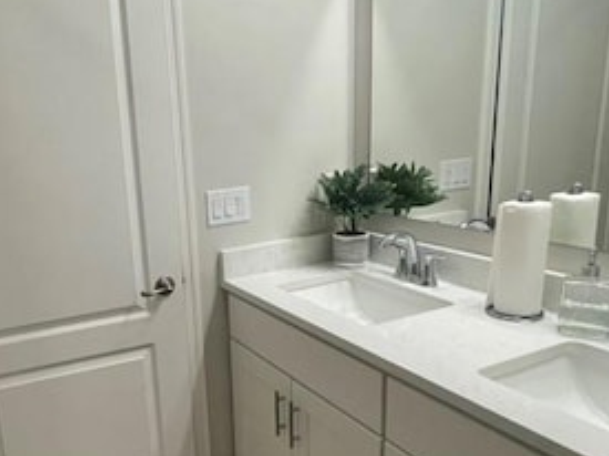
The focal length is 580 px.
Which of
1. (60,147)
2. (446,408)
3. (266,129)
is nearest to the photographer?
(446,408)

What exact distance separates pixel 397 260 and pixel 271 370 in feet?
1.84

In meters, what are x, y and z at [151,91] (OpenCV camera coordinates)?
(-0.46, -0.40, 1.68)

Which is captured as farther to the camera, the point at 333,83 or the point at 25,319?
the point at 333,83

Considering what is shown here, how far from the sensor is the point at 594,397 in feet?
4.53

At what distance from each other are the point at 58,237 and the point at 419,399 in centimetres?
105

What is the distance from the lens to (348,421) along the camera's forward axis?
1.45 meters

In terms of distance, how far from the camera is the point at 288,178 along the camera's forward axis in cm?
204

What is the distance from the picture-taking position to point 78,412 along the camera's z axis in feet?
5.53

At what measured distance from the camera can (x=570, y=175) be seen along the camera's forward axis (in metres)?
1.63

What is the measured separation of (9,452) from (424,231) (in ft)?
4.84

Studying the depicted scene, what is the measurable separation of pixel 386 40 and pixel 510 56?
0.42 metres

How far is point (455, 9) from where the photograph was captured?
1.86 meters

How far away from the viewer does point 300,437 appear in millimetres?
1650

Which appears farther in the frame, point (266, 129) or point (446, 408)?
point (266, 129)

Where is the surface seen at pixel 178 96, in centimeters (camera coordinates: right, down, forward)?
(-40, -40, 175)

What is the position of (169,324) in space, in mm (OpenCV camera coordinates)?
(-450, 316, 1830)

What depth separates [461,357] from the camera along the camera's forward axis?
1320 millimetres

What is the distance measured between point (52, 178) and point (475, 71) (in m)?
1.24

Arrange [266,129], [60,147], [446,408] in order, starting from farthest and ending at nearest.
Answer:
[266,129] → [60,147] → [446,408]

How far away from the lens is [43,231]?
5.10 ft

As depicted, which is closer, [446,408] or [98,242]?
[446,408]

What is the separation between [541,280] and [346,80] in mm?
937
